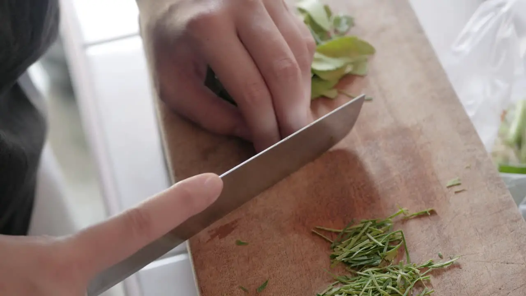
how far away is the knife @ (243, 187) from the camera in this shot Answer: I'd estimate 37.1 centimeters.
